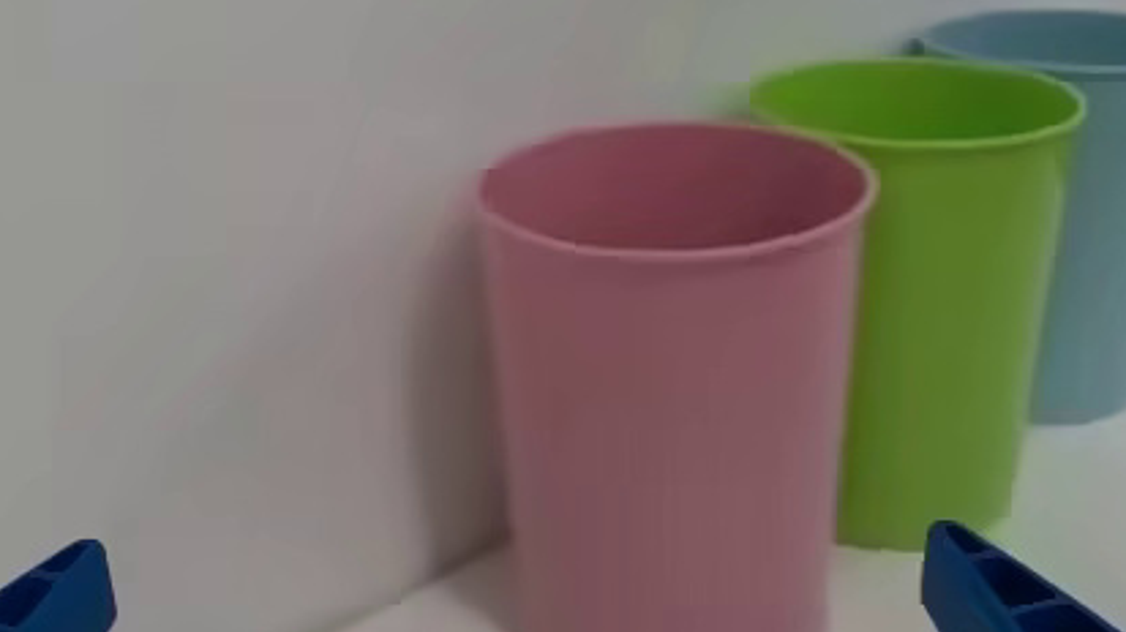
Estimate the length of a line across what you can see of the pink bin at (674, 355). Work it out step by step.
True size ≈ 14.0 cm
Opposite edges: (503, 420), (841, 420)
Apparent size = 841 - 503 = 338 px
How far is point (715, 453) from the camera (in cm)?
40.7
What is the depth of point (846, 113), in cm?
60.7
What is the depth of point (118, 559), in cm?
44.5
